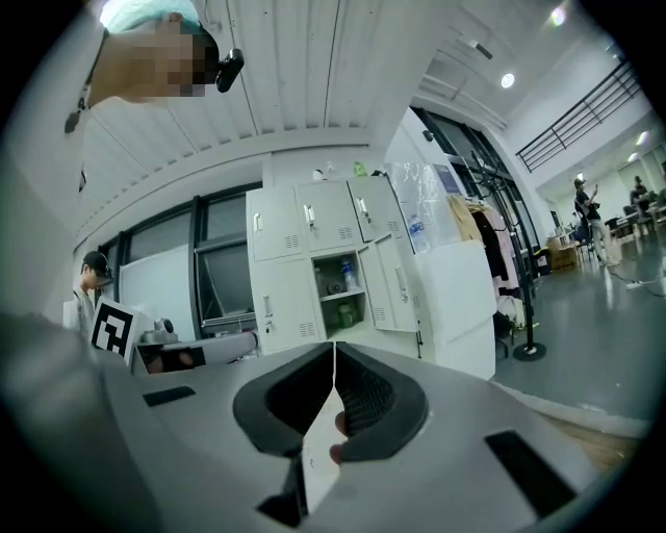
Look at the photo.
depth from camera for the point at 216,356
12 centimetres
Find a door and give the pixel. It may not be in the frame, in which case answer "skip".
391,284
